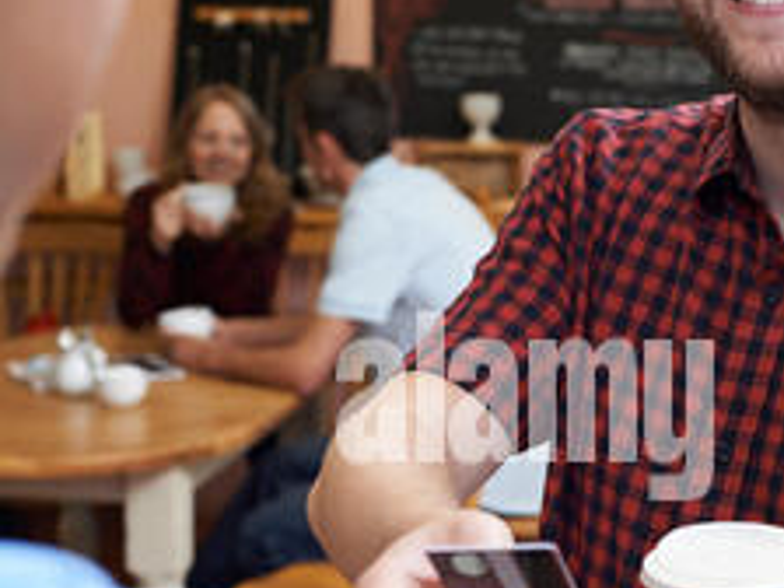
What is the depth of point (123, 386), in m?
3.83
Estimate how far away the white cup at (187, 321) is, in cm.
432.4
